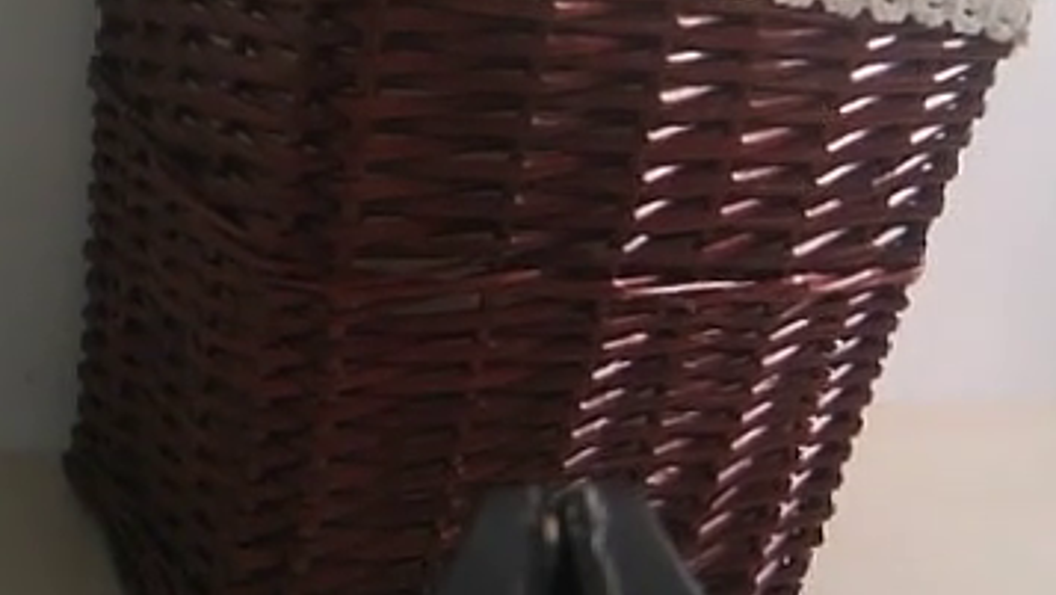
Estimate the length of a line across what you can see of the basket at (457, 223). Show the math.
Physical size ~ 32.2 cm
Opposite edges: (91, 258), (840, 470)
Size in the image = sqrt((840 - 91)**2 + (470 - 258)**2) = 778 px
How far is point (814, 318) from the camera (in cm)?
54.8
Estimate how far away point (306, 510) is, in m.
0.466
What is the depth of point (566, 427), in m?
0.501
